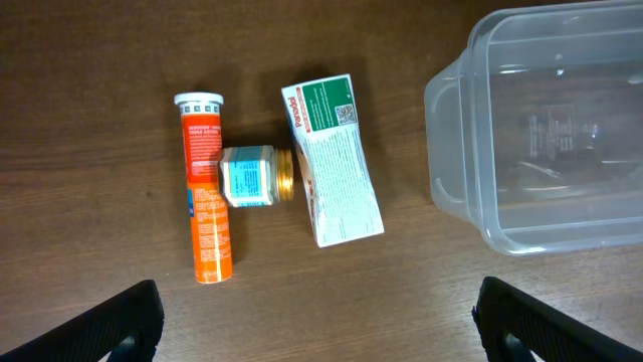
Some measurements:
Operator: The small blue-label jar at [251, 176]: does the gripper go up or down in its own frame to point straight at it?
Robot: down
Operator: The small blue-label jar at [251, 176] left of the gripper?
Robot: yes
